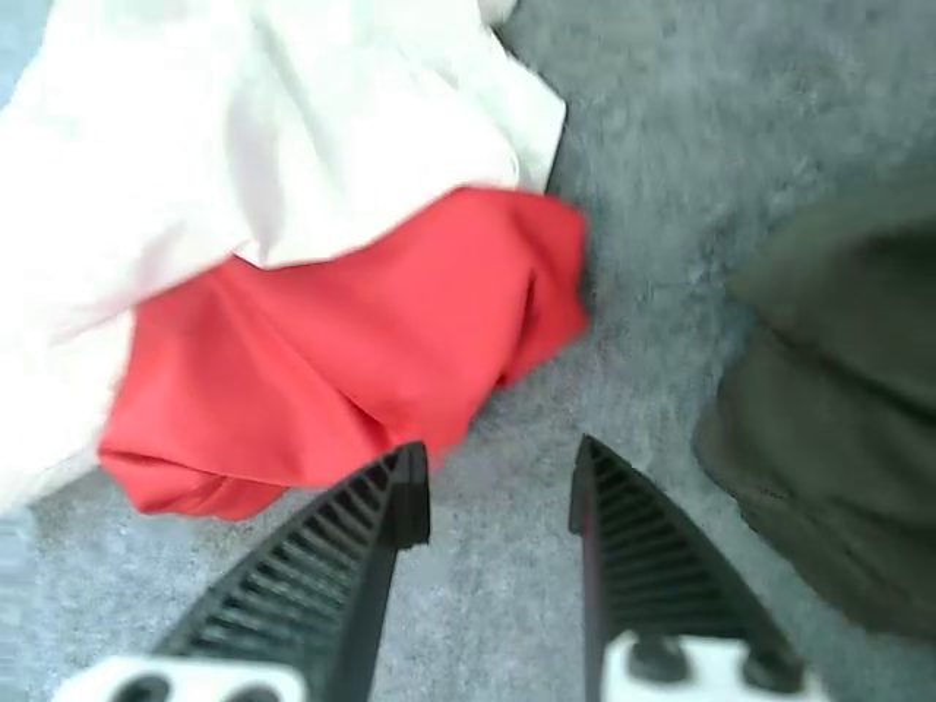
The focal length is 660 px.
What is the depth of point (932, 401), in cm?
22.5
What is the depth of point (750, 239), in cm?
24.9
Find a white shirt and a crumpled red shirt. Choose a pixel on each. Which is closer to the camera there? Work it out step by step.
White shirt: pixel (220, 146), depth ≈ 20.1 cm
Crumpled red shirt: pixel (351, 351), depth ≈ 22.9 cm
Compare the depths: 20.1 < 22.9
Answer: white shirt
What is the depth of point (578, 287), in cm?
25.8
